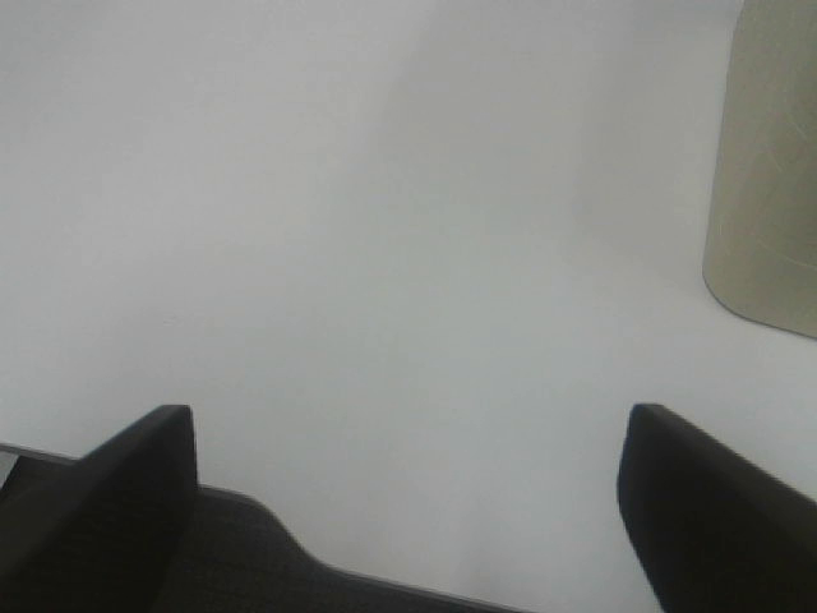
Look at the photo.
How much should the end effector move right or left, up or down, and forward or back to get to the beige container at column 767, row 167? [cm] No need to be exact. Use a full sentence. To land the fingertips on the beige container at column 767, row 167, translate the gripper 19 cm to the right, 1 cm up and 23 cm forward.
